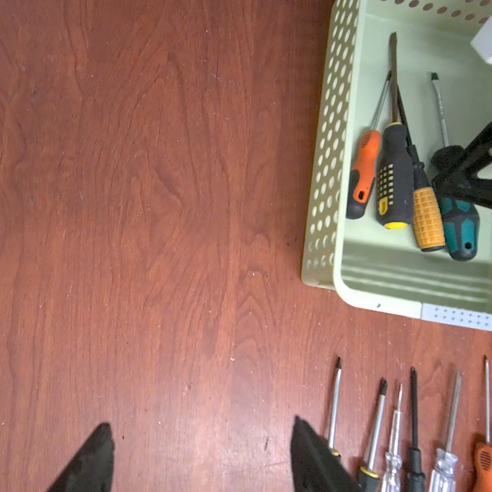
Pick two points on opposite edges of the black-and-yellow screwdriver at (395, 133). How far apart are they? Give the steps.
True size ≈ 19.9 cm
Edge pixels: (395, 33), (395, 229)
Apparent size = 229 − 33 = 196 px
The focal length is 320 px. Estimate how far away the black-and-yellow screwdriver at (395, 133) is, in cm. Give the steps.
Depth = focal length × true size / apparent size = 320 × 19.9 / 196 = 32.5 cm
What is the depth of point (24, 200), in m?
0.289
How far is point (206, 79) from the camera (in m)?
0.316
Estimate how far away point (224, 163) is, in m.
0.308
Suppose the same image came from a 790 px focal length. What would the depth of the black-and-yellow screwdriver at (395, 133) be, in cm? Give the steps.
Depth = focal length × true size / apparent size = 790 × 19.9 / 196 = 80.2 cm
